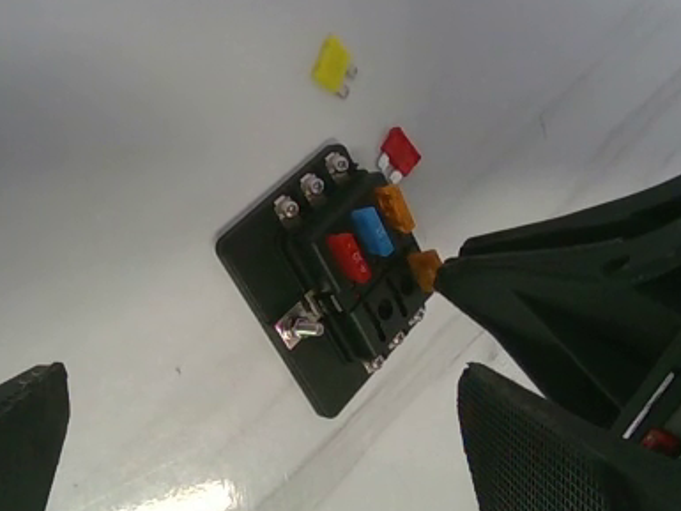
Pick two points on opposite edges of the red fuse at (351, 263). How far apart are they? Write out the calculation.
Actual size ≈ 2.0 cm
Edge pixels: (337, 234), (361, 283)
Size in pixels = √((361 − 337)² + (283 − 234)²) = 55 px
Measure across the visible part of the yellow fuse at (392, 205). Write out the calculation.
Actual size ≈ 1.9 cm
Edge pixels: (384, 187), (404, 232)
Size in pixels = √((404 − 384)² + (232 − 187)²) = 49 px
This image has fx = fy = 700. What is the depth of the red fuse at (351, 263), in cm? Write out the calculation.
Depth = focal length × actual size ÷ size in pixels = 700 × 2.0 ÷ 55 = 25.5 cm
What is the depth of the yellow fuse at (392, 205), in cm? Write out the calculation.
Depth = focal length × actual size ÷ size in pixels = 700 × 1.9 ÷ 49 = 27.1 cm
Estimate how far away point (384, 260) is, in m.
0.26
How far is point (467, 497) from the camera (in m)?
0.33
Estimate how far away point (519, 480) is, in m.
0.12
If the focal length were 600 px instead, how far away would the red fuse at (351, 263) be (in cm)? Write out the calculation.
Depth = focal length × actual size ÷ size in pixels = 600 × 2.0 ÷ 55 = 21.8 cm
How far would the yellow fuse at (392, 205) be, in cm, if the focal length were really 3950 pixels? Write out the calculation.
Depth = focal length × actual size ÷ size in pixels = 3950 × 1.9 ÷ 49 = 153.2 cm
